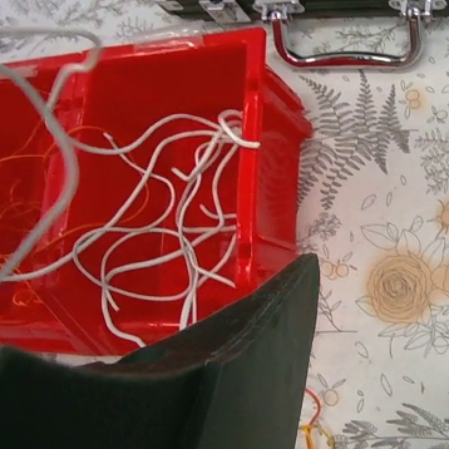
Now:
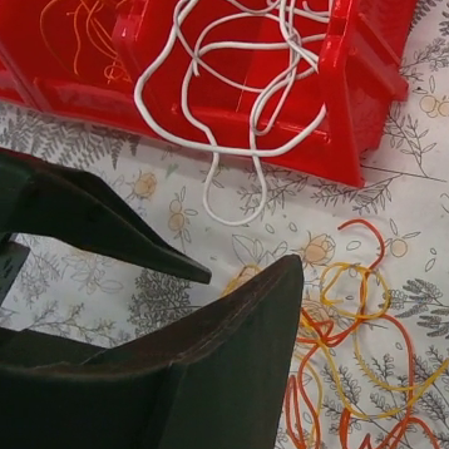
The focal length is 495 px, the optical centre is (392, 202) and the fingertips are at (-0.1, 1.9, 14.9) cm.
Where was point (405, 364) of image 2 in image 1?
out of view
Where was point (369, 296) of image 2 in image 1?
[315, 447]
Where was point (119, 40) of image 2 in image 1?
[38, 284]
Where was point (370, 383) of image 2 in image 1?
out of view
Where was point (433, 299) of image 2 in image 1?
[370, 434]
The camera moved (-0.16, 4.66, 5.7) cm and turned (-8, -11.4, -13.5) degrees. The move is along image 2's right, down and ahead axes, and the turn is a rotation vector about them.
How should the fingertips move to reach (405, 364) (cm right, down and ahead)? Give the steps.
Match in image 1: out of view, so can't triangulate
Estimated depth ~ 24.2 cm
Right of the camera = (x - centre x) * depth / focal length = (405 - 392) * 24.2 / 495 = 0.6 cm
Down from the camera = (y - centre y) * depth / focal length = (364 - 202) * 24.2 / 495 = 7.9 cm
Offset = (right, down, depth) - fingertips = (0.6, 7.9, 24.2) - (-0.1, 1.9, 14.9) = (0.7, 6.0, 9.3) cm
Would closing now pinch that exact spot? no
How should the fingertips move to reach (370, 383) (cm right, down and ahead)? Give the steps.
Match in image 1: out of view, so can't triangulate
Estimated depth ~ 24.7 cm
Right of the camera = (x - centre x) * depth / focal length = (370 - 392) * 24.7 / 495 = -1.1 cm
Down from the camera = (y - centre y) * depth / focal length = (383 - 202) * 24.7 / 495 = 9.0 cm
Offset = (right, down, depth) - fingertips = (-1.1, 9.0, 24.7) - (-0.1, 1.9, 14.9) = (-1.0, 7.1, 9.8) cm
Would closing now pinch that exact spot? no
